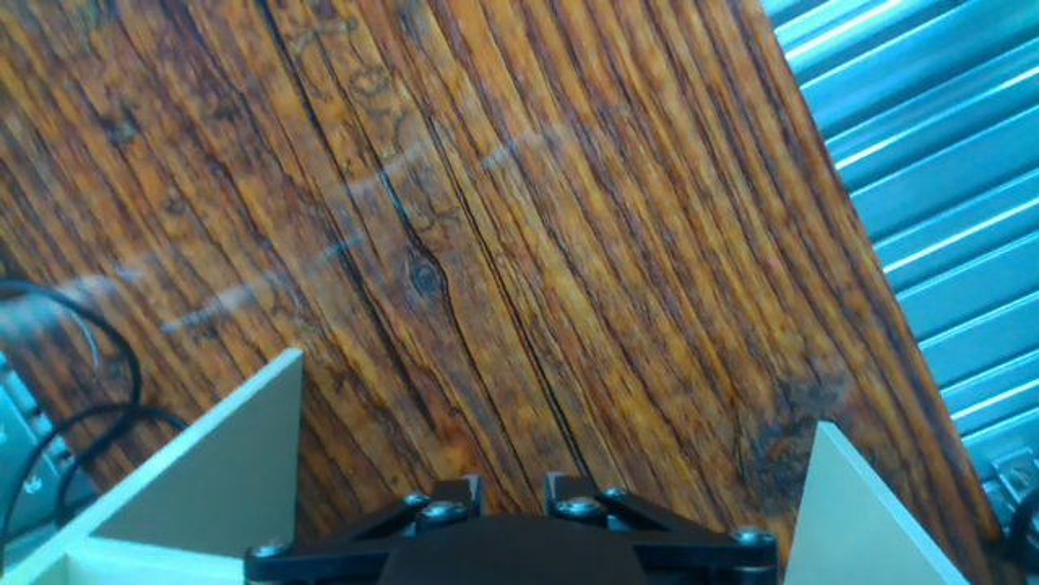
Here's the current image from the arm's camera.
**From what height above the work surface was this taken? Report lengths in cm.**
51.7

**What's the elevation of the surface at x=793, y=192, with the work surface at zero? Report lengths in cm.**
0.0

